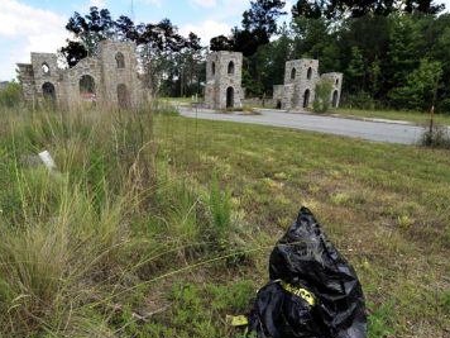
Q1. the spot at (123,42) or the weed located at (220,210) nearer to camera
Answer in a sentence.
A1. That's the weed located at (220,210).

Q2. Which is farther out, the spot at (139,95) or the spot at (298,305)? Answer in a sentence.
A2. That's the spot at (139,95).

Q3. Distance of the spot at (317,331) from the lens? A rough figure will do. Tell me briefly.
A3. Roughly 6 feet.

Q4. how far is it the spot at (123,42) to the weed located at (220,210)
A rough figure will do. Tell me briefly.
A4. Approximately 6 feet.

